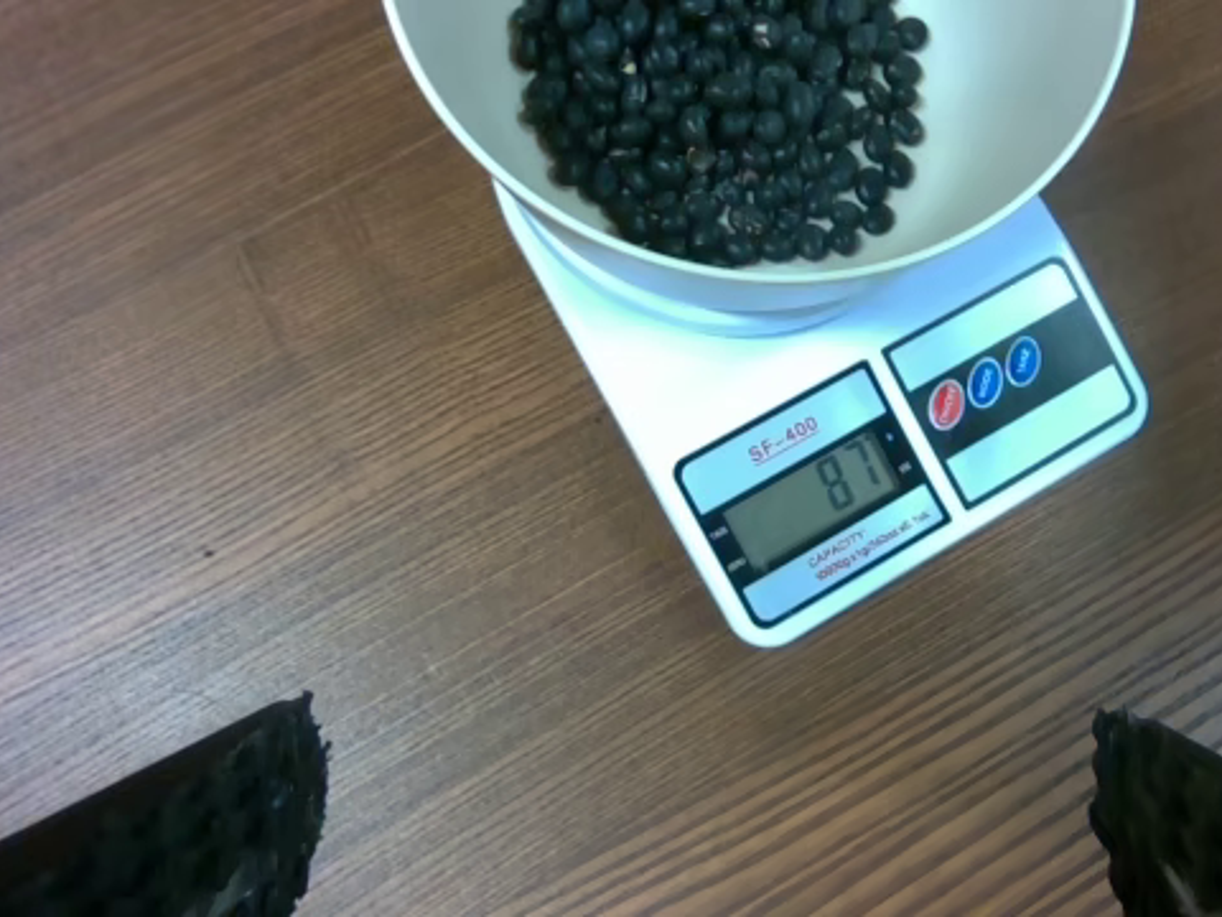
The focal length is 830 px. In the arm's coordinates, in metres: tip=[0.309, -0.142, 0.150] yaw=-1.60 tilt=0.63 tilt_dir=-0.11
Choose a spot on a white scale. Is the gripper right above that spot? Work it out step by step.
White scale: pixel (915, 472)
Where the gripper would land: (695, 659)
Error right in the picture ≈ 0.065 m
Error up in the picture ≈ 0.056 m
Picture right, in the arm's axes = (cos(yaw), sin(yaw)) = (cos(-1.60), sin(-1.60)) = (-0.029, -1.000)
Picture up, in the arm's axes = (-sin(yaw), cos(yaw)) = (1.000, -0.029)
Move = error right × picture right + error up × picture up = 0.065 × (-0.029, -1.000) + 0.056 × (1.000, -0.029) = (0.054, -0.067) m
New position = tip + move = (0.309, -0.142) + (0.054, -0.067) = (0.363, -0.209) m
Distance to move = √(0.054² + (-0.067)²) = 0.086 m
Lined up (within 0.02 m)? 0.086 ≥ 0.02, so no
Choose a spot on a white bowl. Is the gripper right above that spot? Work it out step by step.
White bowl: pixel (752, 141)
Where the gripper would land: (695, 659)
Error right in the picture ≈ 0.012 m
Error up in the picture ≈ 0.139 m
Picture right, in the arm's axes = (cos(yaw), sin(yaw)) = (cos(-1.60), sin(-1.60)) = (-0.029, -1.000)
Picture up, in the arm's axes = (-sin(yaw), cos(yaw)) = (1.000, -0.029)
Move = error right × picture right + error up × picture up = 0.012 × (-0.029, -1.000) + 0.139 × (1.000, -0.029) = (0.139, -0.016) m
New position = tip + move = (0.309, -0.142) + (0.139, -0.016) = (0.448, -0.158) m
Distance to move = √(0.139² + (-0.016)²) = 0.140 m
Lined up (within 0.02 m)? 0.140 ≥ 0.02, so no
